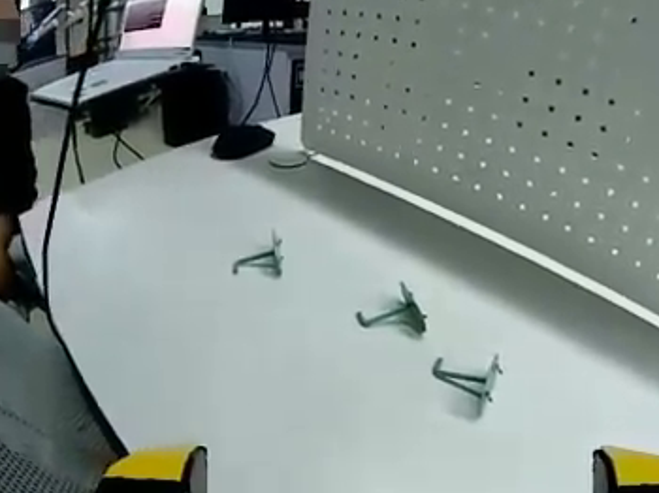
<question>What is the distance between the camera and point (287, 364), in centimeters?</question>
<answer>25.7 cm</answer>
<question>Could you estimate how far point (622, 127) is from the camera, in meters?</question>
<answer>0.254 m</answer>
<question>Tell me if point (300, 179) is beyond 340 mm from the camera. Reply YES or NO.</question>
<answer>YES</answer>
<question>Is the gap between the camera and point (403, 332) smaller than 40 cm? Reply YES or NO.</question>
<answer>YES</answer>
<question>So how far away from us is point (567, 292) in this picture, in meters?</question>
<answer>0.323 m</answer>
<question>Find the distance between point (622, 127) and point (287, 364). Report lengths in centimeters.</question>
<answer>32.3 cm</answer>
